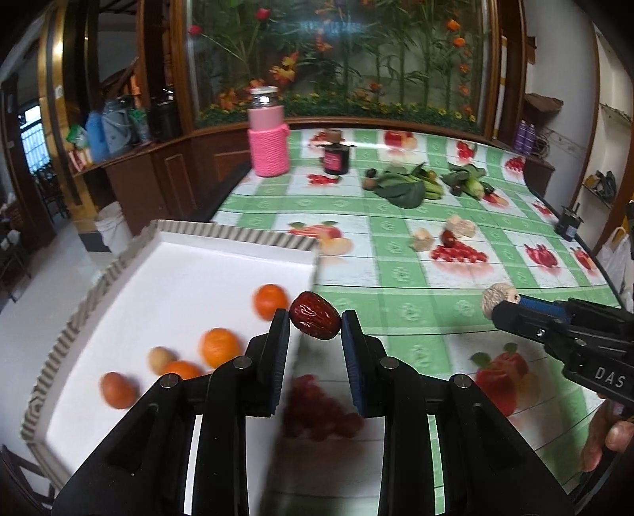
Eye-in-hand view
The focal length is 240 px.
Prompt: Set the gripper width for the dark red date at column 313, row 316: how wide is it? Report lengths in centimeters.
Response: 2.7 centimeters

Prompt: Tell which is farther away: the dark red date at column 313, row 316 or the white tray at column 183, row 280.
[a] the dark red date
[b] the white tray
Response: [b]

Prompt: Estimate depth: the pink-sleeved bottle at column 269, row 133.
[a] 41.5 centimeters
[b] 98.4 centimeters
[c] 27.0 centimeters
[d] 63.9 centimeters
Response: [a]

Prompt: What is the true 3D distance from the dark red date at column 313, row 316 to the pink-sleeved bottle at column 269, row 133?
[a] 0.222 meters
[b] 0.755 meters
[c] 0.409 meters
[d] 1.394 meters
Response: [c]

